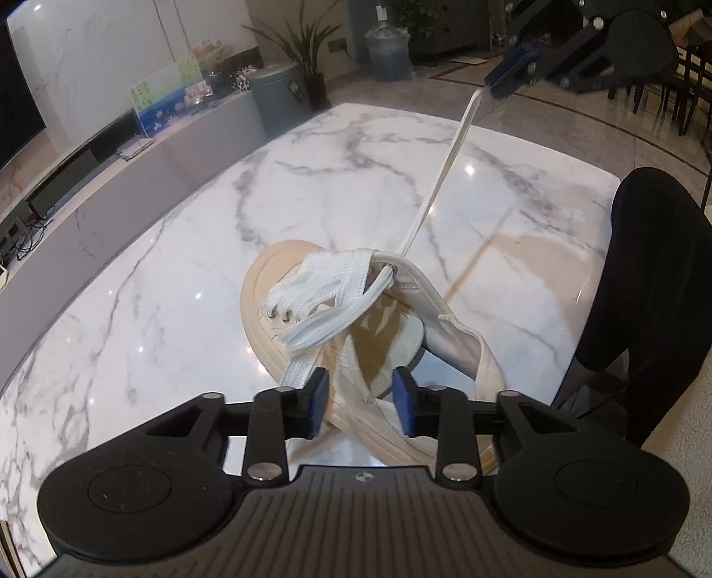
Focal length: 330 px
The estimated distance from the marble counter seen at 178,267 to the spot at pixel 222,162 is one hundred twenty-four centimetres.
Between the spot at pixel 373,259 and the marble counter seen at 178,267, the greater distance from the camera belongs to the marble counter seen at 178,267.
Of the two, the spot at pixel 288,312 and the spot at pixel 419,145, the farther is the spot at pixel 419,145.
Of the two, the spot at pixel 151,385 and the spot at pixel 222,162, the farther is the spot at pixel 222,162.
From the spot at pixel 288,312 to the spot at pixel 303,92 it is one hundred forty-five centimetres.
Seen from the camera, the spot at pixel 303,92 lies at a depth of one hundred twenty-nine centimetres.
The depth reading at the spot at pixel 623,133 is one hundred twenty-eight centimetres.
